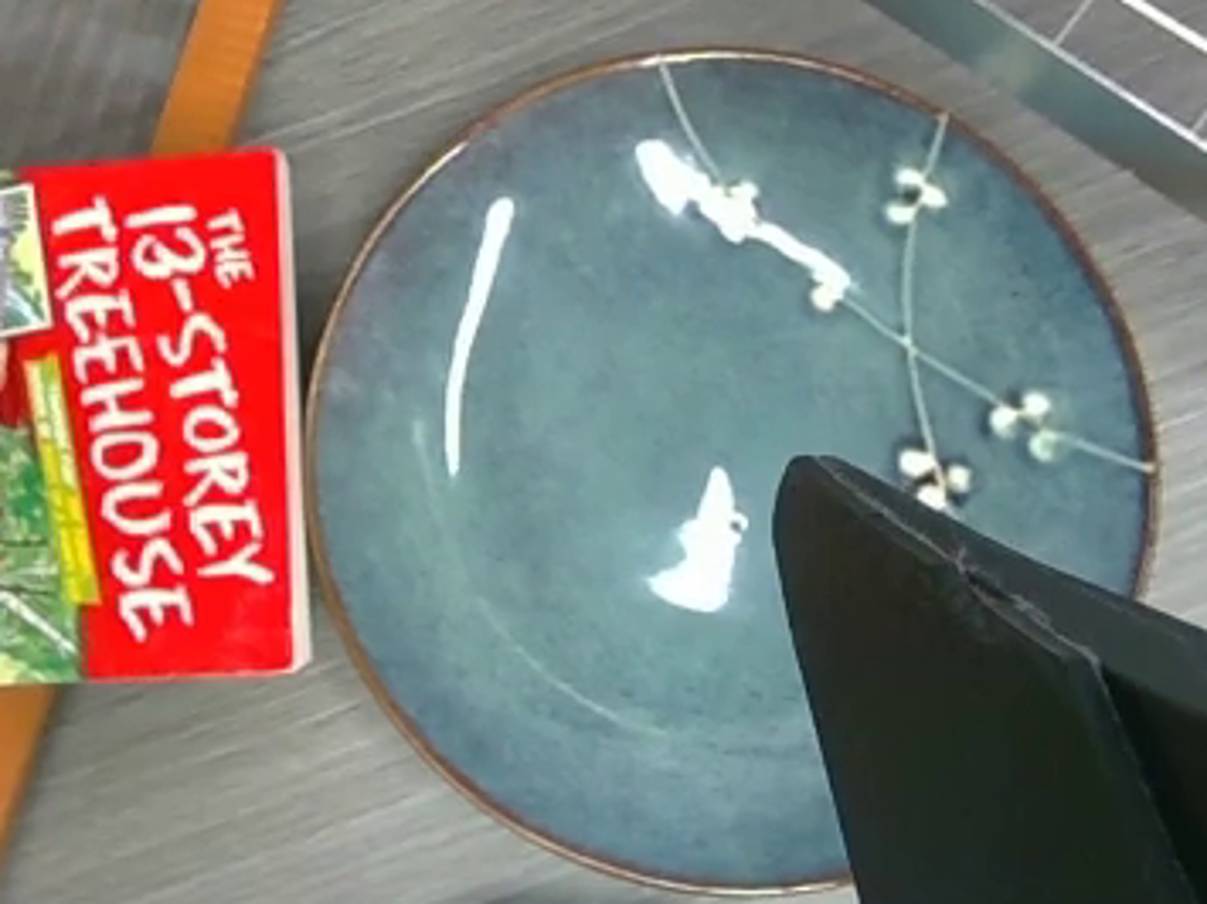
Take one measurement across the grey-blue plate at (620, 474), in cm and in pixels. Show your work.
Real size ≈ 21.4 cm
Edge pixels: (412, 741), (1008, 159)
Size in the image = √((1008 − 412)² + (741 − 159)²) = 833 px
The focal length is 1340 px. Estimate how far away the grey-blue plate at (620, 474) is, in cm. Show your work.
Distance from the camera = focal length × real size / size in the image = 1340 × 21.4 / 833 = 34.4 cm
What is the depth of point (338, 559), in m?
0.34
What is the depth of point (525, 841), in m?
0.35
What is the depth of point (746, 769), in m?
0.34
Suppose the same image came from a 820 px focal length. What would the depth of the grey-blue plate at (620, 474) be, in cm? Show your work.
Distance from the camera = focal length × real size / size in the image = 820 × 21.4 / 833 = 21.1 cm
